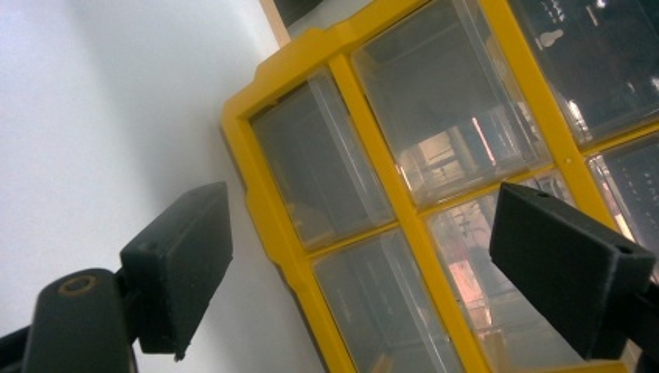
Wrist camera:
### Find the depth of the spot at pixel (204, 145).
26 centimetres or so.

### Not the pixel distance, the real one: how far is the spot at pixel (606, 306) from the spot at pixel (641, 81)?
Close to 17 centimetres.

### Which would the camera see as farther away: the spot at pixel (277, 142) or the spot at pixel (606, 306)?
I'd go with the spot at pixel (277, 142).

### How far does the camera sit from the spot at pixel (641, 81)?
That's 17 centimetres.

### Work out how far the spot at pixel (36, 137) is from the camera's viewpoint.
Roughly 16 centimetres from the viewpoint.

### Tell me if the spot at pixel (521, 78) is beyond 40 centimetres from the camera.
No.

